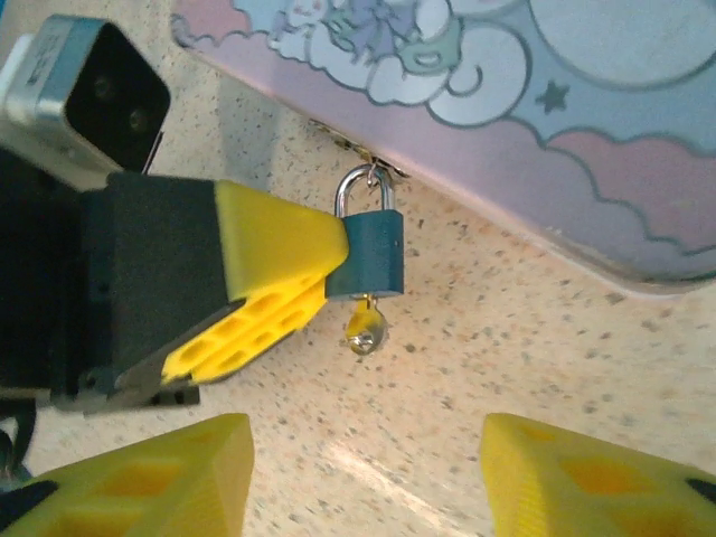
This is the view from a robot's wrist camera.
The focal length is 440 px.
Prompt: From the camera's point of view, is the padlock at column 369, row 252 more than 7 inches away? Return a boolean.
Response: false

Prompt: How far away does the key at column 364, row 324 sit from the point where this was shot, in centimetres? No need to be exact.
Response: about 13 centimetres

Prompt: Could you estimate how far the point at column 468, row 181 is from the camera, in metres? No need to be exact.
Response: about 0.08 metres

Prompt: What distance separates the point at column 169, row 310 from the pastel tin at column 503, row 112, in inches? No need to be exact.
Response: about 3 inches

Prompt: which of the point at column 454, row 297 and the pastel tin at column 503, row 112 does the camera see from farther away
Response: the point at column 454, row 297

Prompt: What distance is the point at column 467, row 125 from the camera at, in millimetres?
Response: about 86 millimetres

